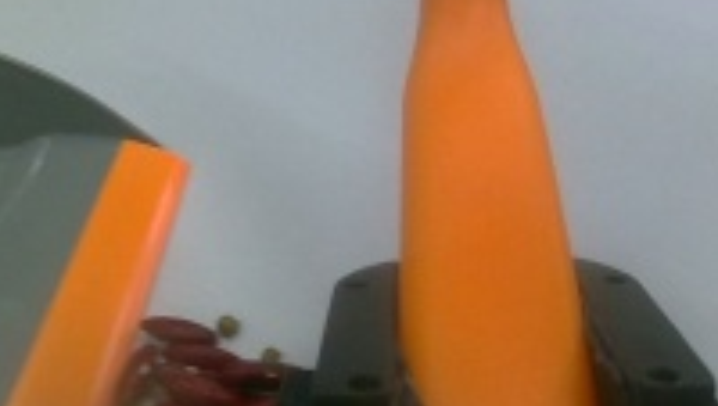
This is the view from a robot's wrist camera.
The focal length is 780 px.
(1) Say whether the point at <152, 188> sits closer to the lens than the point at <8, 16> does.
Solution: Yes.
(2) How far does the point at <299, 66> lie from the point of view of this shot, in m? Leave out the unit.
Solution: 0.239
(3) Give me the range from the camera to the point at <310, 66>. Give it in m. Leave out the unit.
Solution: 0.239
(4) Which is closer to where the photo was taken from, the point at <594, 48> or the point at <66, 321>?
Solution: point at <66, 321>
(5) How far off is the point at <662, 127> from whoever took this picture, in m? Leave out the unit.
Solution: 0.227
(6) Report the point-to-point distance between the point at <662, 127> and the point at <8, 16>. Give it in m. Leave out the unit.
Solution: 0.199
